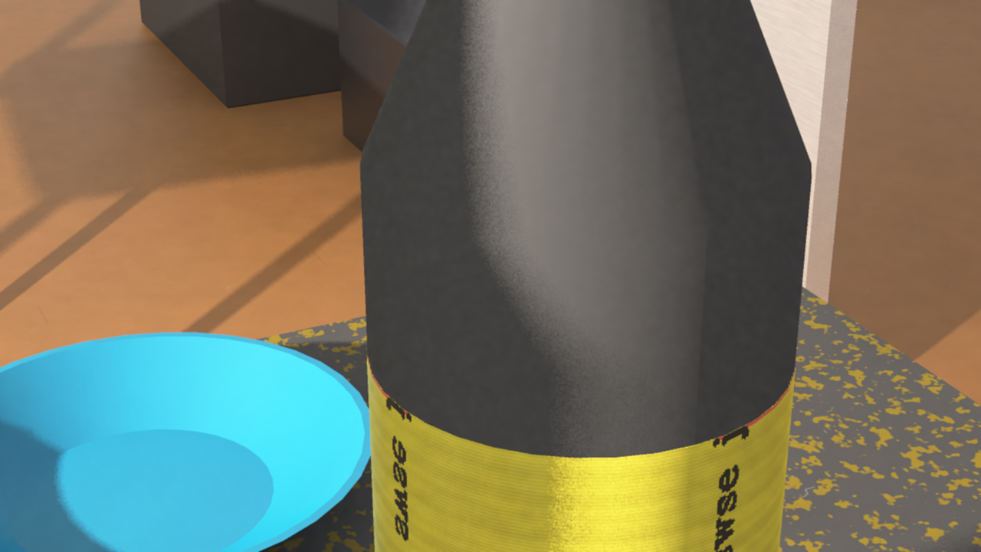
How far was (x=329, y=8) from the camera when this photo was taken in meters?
2.71

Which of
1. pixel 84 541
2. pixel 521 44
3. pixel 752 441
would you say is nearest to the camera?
pixel 521 44

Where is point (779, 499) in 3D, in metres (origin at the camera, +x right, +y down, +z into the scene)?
(0.051, 0.040, 0.288)

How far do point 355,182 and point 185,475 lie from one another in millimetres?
1906

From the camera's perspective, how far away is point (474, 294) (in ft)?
0.82

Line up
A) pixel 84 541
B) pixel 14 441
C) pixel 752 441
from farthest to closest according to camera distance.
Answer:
1. pixel 14 441
2. pixel 84 541
3. pixel 752 441

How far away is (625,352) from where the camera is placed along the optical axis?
0.817ft

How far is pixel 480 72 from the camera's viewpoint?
0.25 meters

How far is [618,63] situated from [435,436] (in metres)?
0.07

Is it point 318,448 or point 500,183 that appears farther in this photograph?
point 318,448

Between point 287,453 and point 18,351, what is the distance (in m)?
1.50

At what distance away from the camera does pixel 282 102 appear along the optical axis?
2.73 metres

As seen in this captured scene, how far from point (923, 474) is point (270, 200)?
189.1 centimetres

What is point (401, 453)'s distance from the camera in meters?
0.28

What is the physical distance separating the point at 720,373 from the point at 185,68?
8.950ft

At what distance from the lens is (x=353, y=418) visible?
518mm

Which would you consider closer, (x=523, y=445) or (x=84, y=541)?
(x=523, y=445)

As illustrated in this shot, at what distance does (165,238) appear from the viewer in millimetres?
2234

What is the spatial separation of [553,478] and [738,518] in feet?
0.12

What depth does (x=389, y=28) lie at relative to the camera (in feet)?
7.64

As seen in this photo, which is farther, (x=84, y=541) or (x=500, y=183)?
(x=84, y=541)

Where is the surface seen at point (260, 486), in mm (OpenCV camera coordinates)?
(-73, 67, 515)

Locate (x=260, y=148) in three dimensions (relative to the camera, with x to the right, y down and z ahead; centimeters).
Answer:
(-36.0, -19.9, 254.1)
